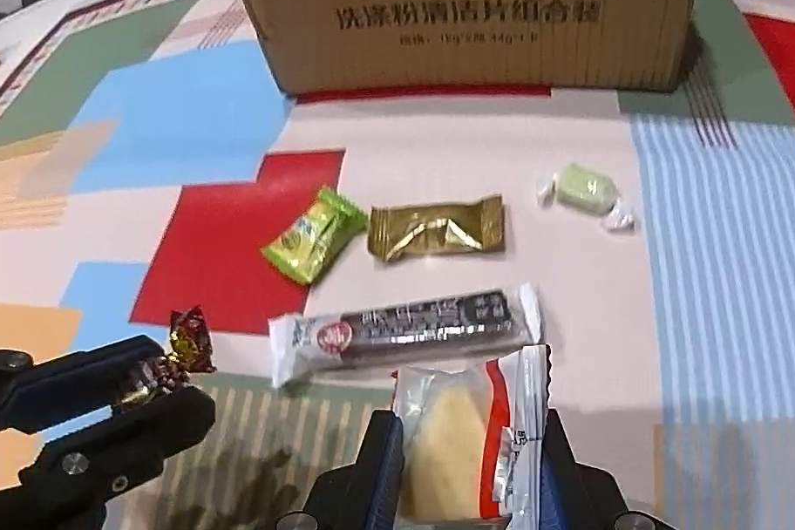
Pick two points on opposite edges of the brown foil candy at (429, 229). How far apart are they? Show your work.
Physical size ≈ 5.9 cm
Endpoints: (367, 235), (503, 222)
Size in the image = √((503 − 367)² + (235 − 222)²) = 137 px
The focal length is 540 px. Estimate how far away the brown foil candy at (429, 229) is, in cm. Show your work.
Distance = focal length × physical size / size in the image = 540 × 5.9 / 137 = 23.3 cm
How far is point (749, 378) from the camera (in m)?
0.18
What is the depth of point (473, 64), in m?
0.27
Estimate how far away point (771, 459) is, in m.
0.17
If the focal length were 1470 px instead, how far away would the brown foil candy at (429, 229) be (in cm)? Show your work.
Distance = focal length × physical size / size in the image = 1470 × 5.9 / 137 = 63.3 cm
